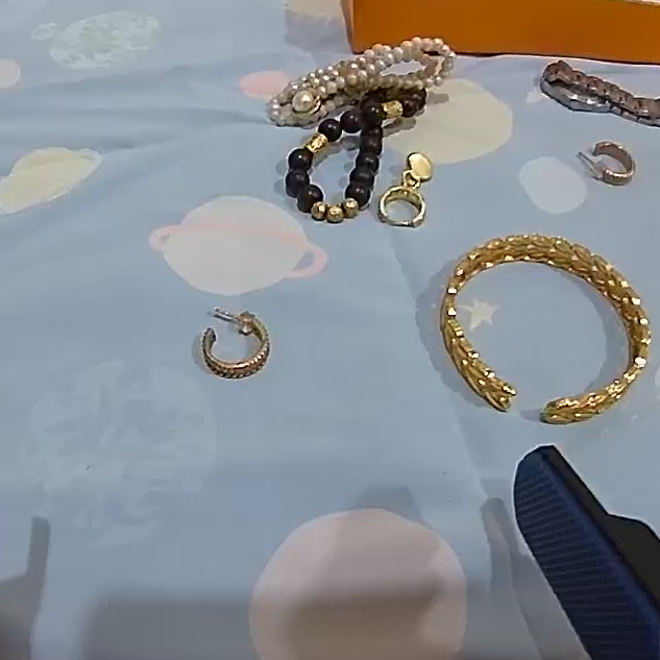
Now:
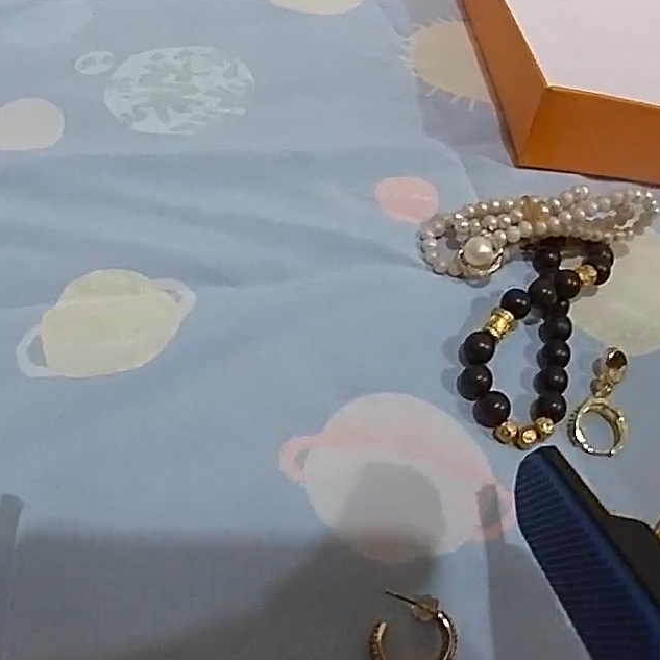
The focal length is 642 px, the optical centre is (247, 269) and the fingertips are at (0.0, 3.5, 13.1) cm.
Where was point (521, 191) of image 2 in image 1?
[341, 60]
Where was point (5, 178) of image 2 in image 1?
out of view
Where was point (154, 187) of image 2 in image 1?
[81, 99]
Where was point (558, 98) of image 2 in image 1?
out of view
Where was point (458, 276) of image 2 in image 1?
[294, 124]
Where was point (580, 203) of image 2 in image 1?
[380, 57]
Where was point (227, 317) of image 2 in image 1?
[123, 165]
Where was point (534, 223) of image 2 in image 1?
[346, 77]
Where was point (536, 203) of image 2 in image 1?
[347, 63]
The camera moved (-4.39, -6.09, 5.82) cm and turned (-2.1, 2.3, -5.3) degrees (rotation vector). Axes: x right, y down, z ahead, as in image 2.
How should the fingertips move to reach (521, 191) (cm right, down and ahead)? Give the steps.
Same point in image 1: (341, 60)
Lens distortion: significant, but it mostly cancels in the depth
Corrected for the turn = (341, 60) rotated by (2.1, -2.3, 5.3) degrees = (336, 43)
Shift in x = 336 - 521 = -185 px
Pixels from centre = 336 - 247 = 89 px
Depth = (focal length * move right - pixels from centre * move ahead) / shift = (642 * (-4.39) - 89 * 5.82) / (-185) = (-2818.38 - 517.98) / (-185) = -3336.36 / (-185) = 18.0 cm
Right of the camera ≈ 8.3 cm
Down from the camera ≈ -2.4 cm
Offset = (right, down, depth) - fingertips = (8.3, -2.4, 18.0) - (0.0, 3.5, 13.1) = (8.3, -5.9, 4.9) cm
Between the fingers? no
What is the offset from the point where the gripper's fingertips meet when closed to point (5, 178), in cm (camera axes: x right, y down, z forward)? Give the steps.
Same point in image 1: out of view, so can't triangulate
Depth by eye ≈ 18.9 cm
Right of the camera ≈ -7.6 cm
Down from the camera ≈ -2.8 cm
Offset = (right, down, depth) - fingertips = (-7.6, -2.8, 18.9) - (0.0, 3.5, 13.1) = (-7.6, -6.3, 5.8) cm
Between the fingers? no
